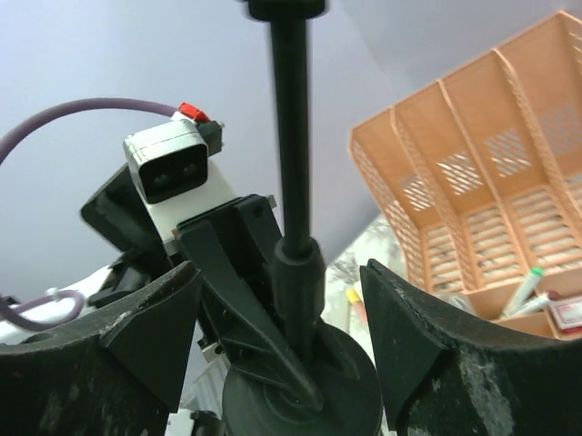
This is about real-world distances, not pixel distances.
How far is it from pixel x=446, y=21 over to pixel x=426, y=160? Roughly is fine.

Approx. 24 centimeters.

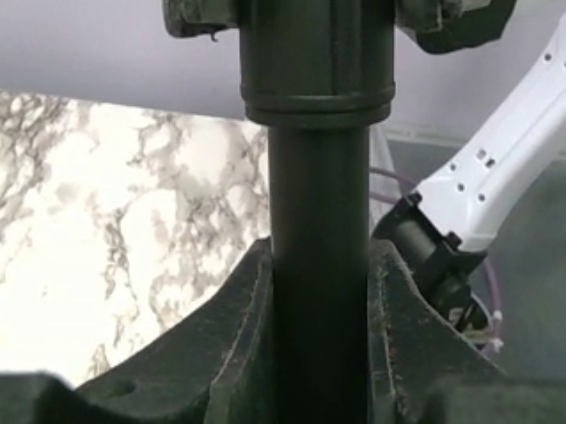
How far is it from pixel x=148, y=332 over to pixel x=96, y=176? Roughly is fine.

Approx. 18 centimeters.

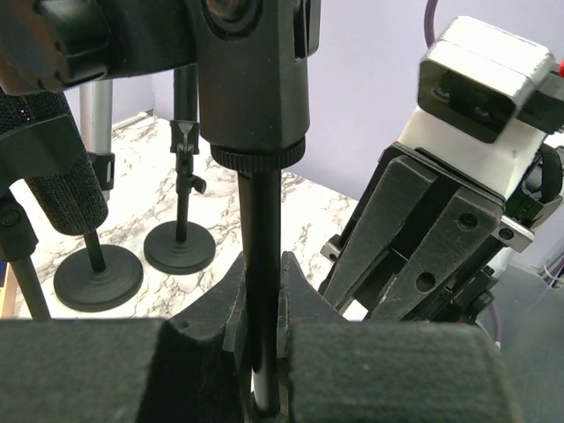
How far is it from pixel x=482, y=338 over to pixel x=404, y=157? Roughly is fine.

Approx. 13 centimeters.

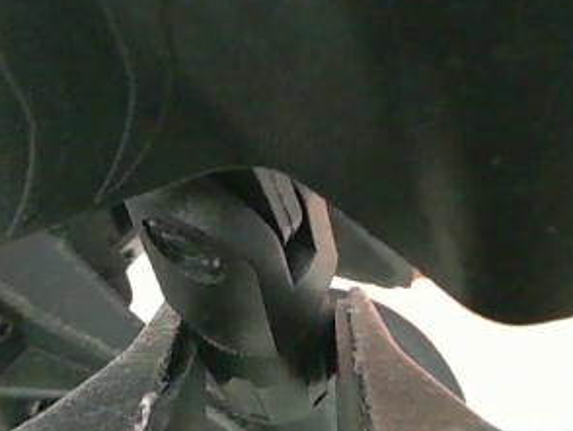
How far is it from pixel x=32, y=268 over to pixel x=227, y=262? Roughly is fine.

Approx. 8 centimeters.

